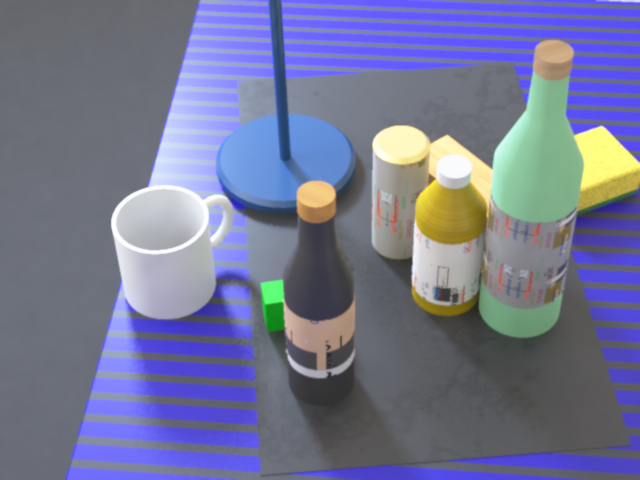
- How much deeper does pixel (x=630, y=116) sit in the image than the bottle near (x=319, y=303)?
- 0.37 m.
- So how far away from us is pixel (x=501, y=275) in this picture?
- 1.14 m.
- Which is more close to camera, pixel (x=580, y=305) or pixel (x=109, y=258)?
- Pixel (x=580, y=305).
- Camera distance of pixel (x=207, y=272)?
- 1.20 m.
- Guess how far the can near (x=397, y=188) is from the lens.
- 1.19 m.
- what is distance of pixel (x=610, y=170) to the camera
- 1.29 m.
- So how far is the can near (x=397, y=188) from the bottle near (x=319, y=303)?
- 0.19 m.
